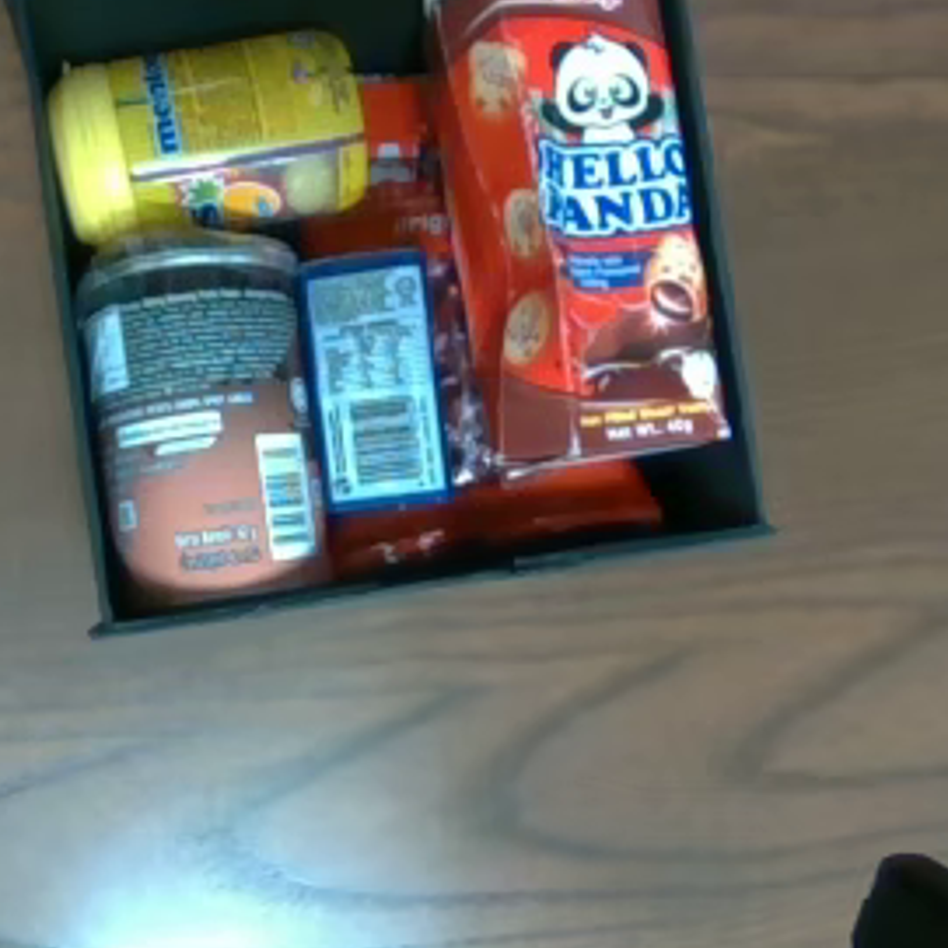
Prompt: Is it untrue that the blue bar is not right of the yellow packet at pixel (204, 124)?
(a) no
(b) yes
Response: (b) yes

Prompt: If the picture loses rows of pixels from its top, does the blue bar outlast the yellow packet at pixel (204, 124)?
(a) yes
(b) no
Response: (a) yes

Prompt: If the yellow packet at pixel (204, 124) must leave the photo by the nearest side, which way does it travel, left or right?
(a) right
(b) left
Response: (b) left

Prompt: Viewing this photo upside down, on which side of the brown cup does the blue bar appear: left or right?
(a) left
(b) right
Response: (a) left

